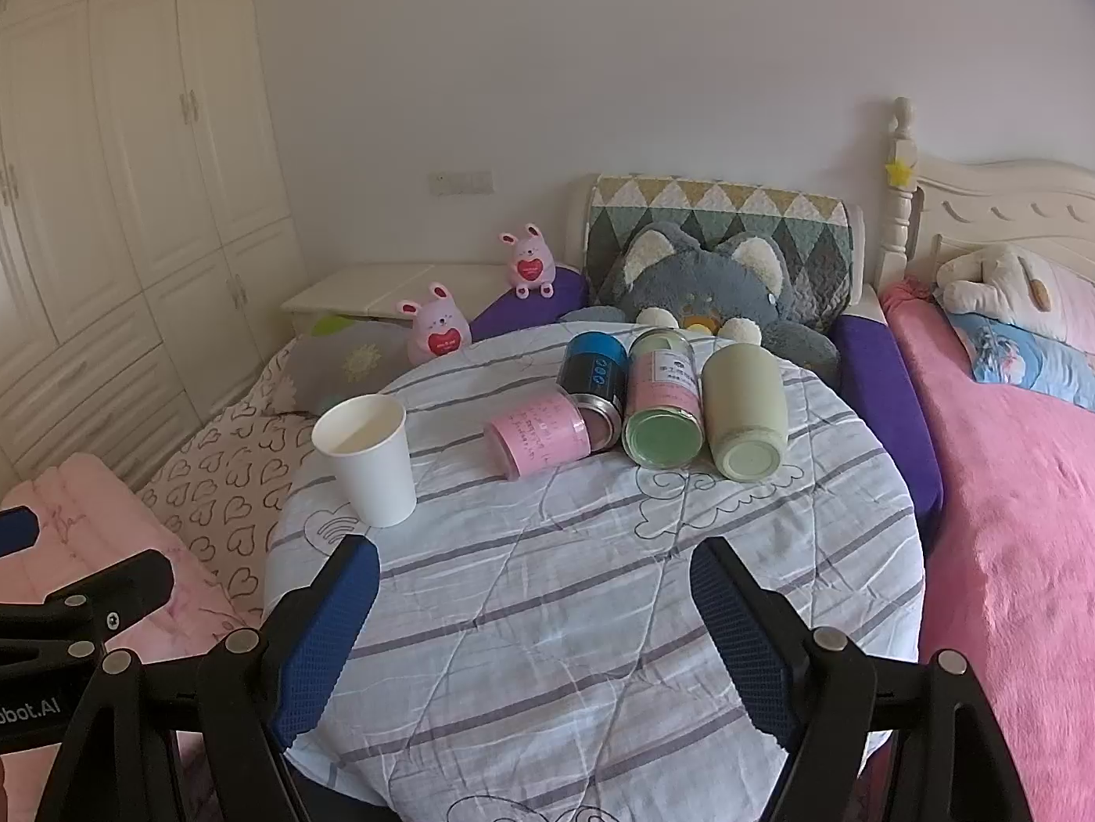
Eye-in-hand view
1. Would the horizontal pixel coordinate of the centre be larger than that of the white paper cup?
yes
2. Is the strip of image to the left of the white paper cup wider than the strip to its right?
no
